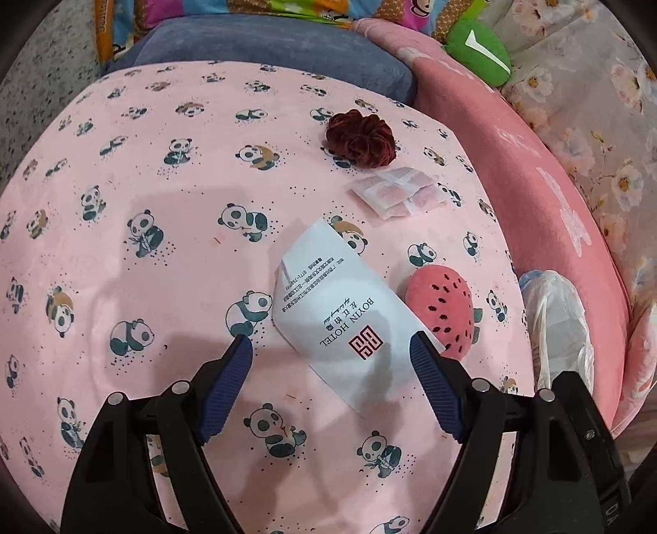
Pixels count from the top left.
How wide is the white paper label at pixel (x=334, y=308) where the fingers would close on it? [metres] 0.064 m
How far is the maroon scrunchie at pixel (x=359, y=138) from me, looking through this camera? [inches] 8.3 in
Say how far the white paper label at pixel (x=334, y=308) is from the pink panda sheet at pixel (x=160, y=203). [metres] 0.146 m
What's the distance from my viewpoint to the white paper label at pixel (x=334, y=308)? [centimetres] 13.6 cm
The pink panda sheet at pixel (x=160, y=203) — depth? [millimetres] 153 mm
